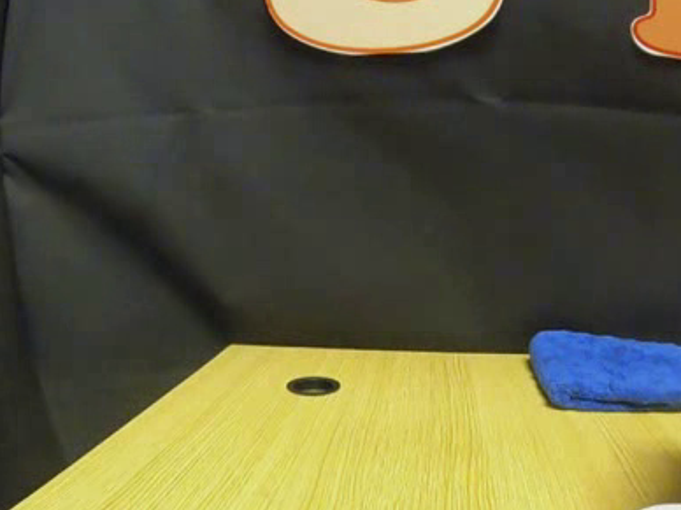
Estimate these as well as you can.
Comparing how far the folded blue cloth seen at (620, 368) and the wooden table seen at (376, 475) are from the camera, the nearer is the wooden table.
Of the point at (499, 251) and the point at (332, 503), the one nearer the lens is the point at (332, 503).
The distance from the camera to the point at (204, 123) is 24.8 inches.
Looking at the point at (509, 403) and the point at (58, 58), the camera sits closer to the point at (509, 403).
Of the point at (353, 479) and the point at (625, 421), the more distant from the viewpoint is the point at (625, 421).
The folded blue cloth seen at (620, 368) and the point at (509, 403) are 5.3 inches apart.
